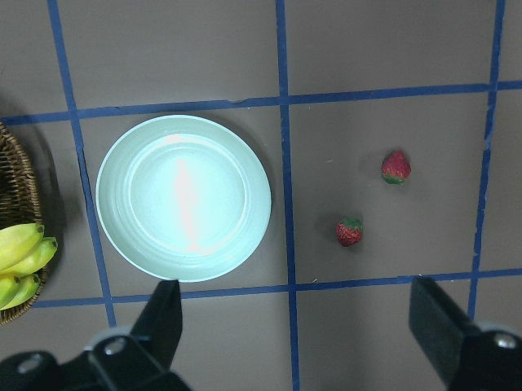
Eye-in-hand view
required jaw opening for the small red strawberry near (348,230) (inches): 1.2
the plate near (183,204) width (real) (inches): 7.8
distance camera to the plate near (183,204) (inches): 17.8
the small red strawberry near (348,230) depth (inches): 17.7
